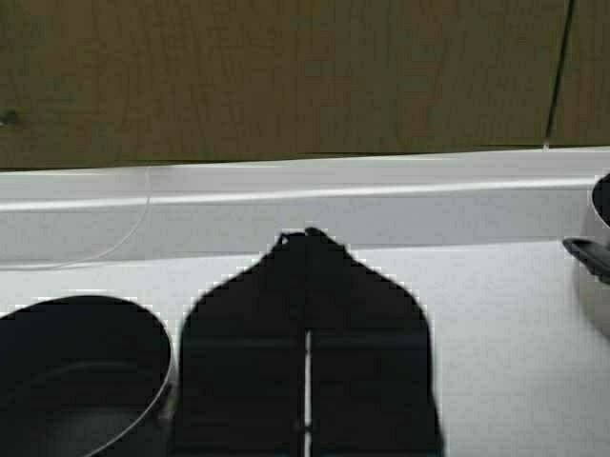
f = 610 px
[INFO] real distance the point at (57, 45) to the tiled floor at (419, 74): can't see any tiled floor
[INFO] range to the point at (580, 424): 0.58 m
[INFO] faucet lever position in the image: not found
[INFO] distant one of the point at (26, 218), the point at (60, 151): the point at (26, 218)
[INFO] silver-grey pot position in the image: (596, 268)
